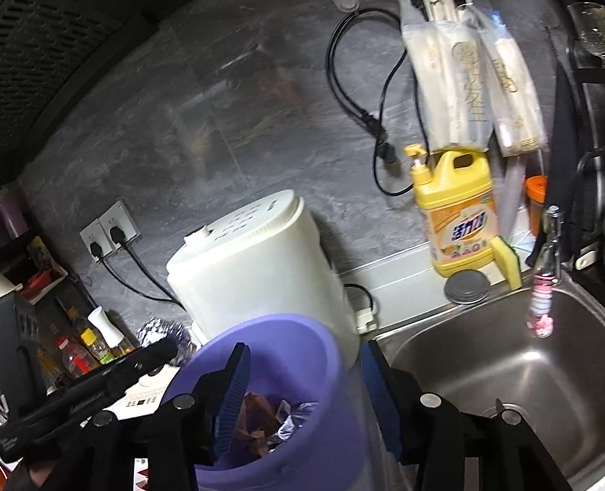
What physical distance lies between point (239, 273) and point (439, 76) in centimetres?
40.7

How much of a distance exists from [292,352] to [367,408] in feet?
0.435

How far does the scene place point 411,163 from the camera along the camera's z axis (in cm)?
47.2

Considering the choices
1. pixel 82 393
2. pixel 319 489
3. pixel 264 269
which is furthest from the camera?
pixel 264 269

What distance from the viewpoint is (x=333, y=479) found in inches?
7.95

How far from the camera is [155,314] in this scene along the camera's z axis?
0.635m

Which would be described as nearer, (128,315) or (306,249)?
(306,249)

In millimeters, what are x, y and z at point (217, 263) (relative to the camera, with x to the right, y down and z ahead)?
(-95, 19, 311)

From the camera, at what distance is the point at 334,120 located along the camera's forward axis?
1.496 ft

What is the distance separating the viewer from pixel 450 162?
0.408 meters

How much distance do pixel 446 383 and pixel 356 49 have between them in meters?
0.597

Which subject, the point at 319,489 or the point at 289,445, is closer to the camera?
the point at 289,445

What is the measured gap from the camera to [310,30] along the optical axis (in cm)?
39.0

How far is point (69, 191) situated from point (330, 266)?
624 mm

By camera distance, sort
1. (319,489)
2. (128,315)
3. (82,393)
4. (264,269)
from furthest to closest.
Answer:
(128,315)
(264,269)
(319,489)
(82,393)

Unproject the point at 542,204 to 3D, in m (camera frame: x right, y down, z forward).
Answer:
(0.432, -0.088, 0.383)

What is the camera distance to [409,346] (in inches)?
15.90

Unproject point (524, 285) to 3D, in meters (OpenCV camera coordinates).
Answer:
(0.366, 0.056, 0.366)

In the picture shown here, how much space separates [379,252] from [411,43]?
1.281ft

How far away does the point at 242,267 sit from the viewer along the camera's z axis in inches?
12.23

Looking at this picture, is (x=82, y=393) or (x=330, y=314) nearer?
(x=82, y=393)

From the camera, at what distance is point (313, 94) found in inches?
17.29

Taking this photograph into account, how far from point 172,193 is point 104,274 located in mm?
304
